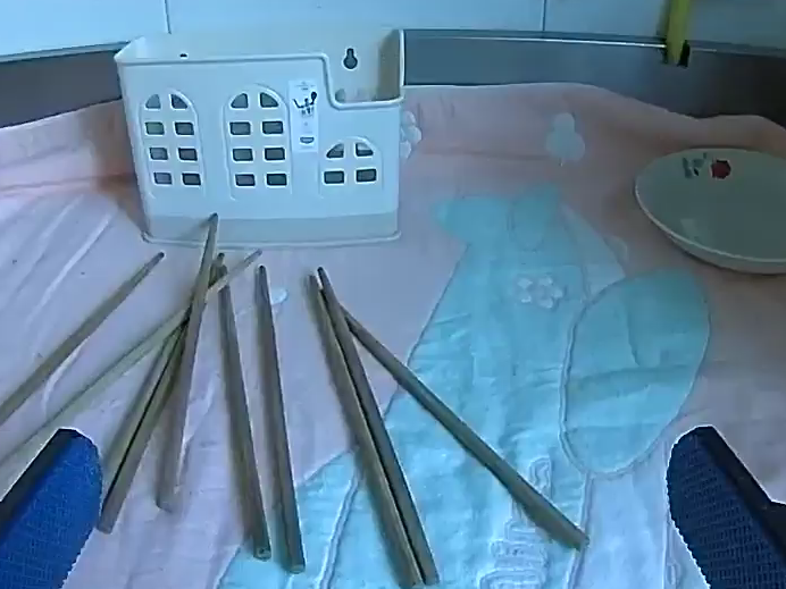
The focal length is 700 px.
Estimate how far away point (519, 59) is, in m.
0.575
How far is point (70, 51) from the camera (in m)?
0.572
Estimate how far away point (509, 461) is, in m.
0.326
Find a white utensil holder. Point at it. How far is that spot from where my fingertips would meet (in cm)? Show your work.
Where the fingertips would meet: at (384, 433), depth ≈ 12.9 cm
White utensil holder: at (257, 131), depth ≈ 45.6 cm
Forward = object depth - fingertip depth = 45.6 - 12.9 = 32.7 cm
Right of the fingertips ≈ -8.2 cm
Down from the fingertips ≈ -10.9 cm
Distance = √(forward² + right² + down²) = √(32.7² + (-8.2)² + (-10.9)²) = 35.4 cm
